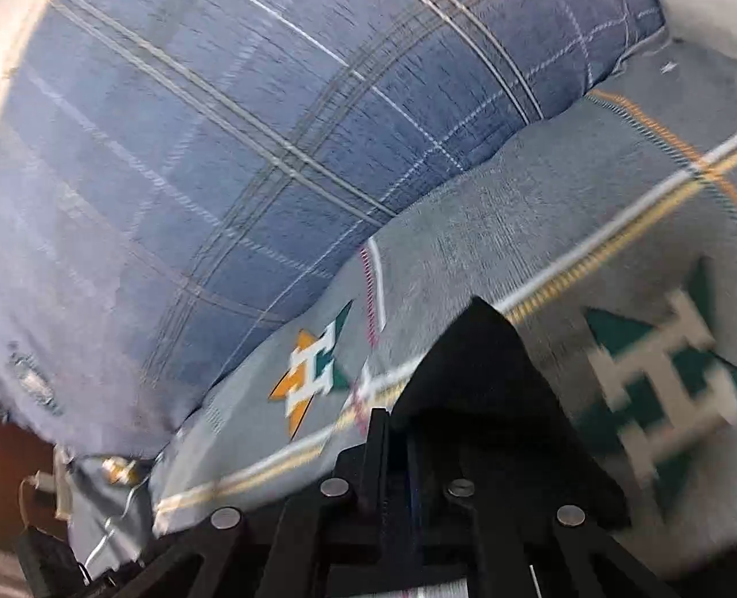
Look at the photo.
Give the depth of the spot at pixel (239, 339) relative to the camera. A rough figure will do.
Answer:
35 cm.
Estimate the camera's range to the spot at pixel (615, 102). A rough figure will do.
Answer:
Roughly 18 cm.
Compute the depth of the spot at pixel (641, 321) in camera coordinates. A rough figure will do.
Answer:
Roughly 12 cm.
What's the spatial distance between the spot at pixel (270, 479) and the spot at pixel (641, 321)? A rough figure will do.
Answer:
It's about 28 cm.
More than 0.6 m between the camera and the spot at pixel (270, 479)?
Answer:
No
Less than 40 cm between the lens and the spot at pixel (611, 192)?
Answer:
Yes
